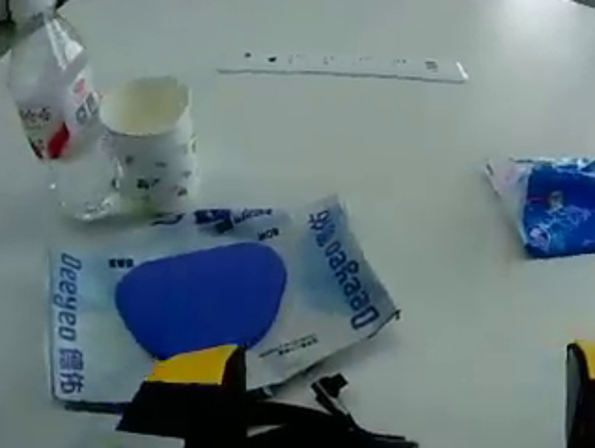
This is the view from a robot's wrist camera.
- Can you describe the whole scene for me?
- Several everyday items are spread over a pale tabletop, including a clear bottle and a paper cup at the upper left and a long white strip near the top. A large blue-and-white packet with a rounded blue panel lies in front, and another blue packet is at the right edge. Black and yellow gripper parts show along the bottom of the view.
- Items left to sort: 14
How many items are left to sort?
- There are 14 items left to sort.
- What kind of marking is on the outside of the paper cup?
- The cup is white with small, dark scattered designs printed on it.
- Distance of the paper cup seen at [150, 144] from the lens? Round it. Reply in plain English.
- Approximately 23 centimeters.
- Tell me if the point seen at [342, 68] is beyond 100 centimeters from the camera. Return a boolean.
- false
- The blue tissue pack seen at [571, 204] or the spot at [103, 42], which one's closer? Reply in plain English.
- The blue tissue pack seen at [571, 204].
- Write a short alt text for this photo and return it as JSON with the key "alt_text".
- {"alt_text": "A white table seen from above a gripper, with a clear bottle, a paper cup, a long white strip and blue-and-white packets."}
